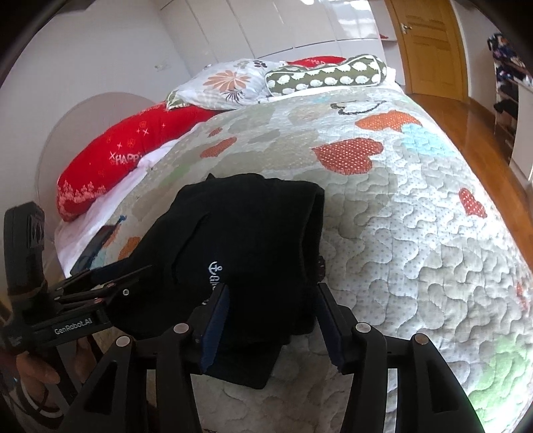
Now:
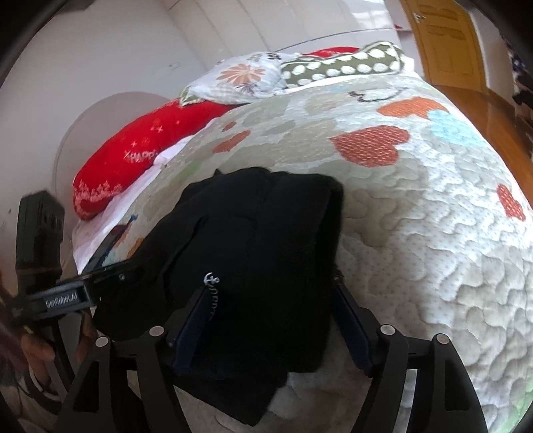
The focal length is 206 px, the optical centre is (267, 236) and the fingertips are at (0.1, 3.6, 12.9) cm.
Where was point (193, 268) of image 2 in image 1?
[202, 258]
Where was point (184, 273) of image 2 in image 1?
[189, 264]
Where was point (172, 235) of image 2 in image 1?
[177, 231]
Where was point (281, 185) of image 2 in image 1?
[276, 189]
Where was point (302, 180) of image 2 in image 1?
[293, 186]
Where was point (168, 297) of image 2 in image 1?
[177, 285]
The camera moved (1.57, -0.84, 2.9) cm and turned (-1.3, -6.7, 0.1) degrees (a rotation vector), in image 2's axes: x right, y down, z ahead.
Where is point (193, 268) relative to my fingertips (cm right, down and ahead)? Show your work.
Match in image 1: (202, 258)
Lens distortion: small
With the camera's turn undone = (202, 258) rotated by (1.3, 6.7, -0.1) degrees = (228, 253)
Parallax in x = 228 - 193 = 35 px
Pixels from centre = 228 - 267 = -39 px
Depth = (focal length * move right - pixels from centre * move ahead) / parallax = (206 * 1.57 - (-39) * 2.9) / 35 = (323.42 - (-113.1)) / 35 = 436.52 / 35 = 12.5 cm
Right of the camera ≈ -4.8 cm
Down from the camera ≈ 2.1 cm
From the fingertips = (right, down, depth) - fingertips = (-4.8, 2.1, 12.5) - (0.1, 3.6, 12.9) = (-4.9, -1.5, -0.4) cm
If I closed now, would that point be between the fingertips? maybe
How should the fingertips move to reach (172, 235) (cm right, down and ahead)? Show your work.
Match in image 1: (177, 231)
Lens distortion: small
With the camera's turn undone = (177, 231) rotated by (1.3, 6.7, -0.1) degrees = (204, 227)
Parallax in x = 204 - 172 = 32 px
Pixels from centre = 204 - 267 = -63 px
Depth = (focal length * move right - pixels from centre * move ahead) / parallax = (206 * 1.57 - (-63) * 2.9) / 32 = (323.42 - (-182.7)) / 32 = 506.12 / 32 = 15.8 cm
Right of the camera ≈ -7.9 cm
Down from the camera ≈ -0.1 cm
From the fingertips = (right, down, depth) - fingertips = (-7.9, -0.1, 15.8) - (0.1, 3.6, 12.9) = (-8.0, -3.7, 2.9) cm
If I closed now, would that point be between the fingertips? no
